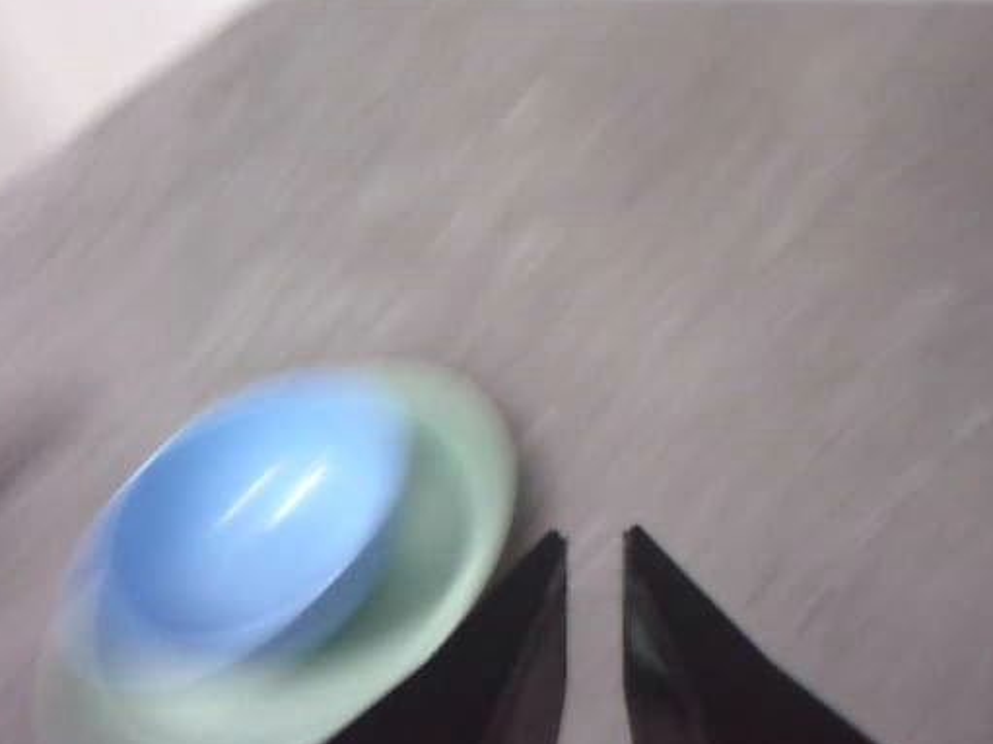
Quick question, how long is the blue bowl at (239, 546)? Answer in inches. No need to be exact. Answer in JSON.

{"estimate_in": 7}

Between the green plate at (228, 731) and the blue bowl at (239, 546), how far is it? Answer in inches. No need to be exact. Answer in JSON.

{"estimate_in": 3}

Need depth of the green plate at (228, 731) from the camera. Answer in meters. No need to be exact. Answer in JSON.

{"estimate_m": 0.37}

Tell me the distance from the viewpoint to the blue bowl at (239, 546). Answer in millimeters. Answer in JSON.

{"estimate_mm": 422}

